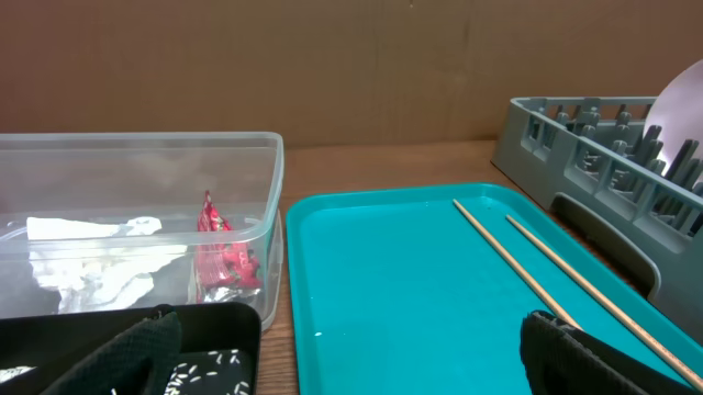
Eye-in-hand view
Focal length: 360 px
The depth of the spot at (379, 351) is 0.274 m.
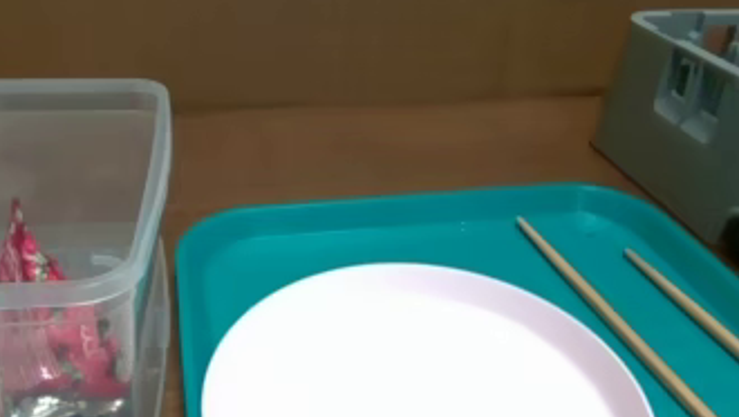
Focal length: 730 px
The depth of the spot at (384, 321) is 0.364 m.
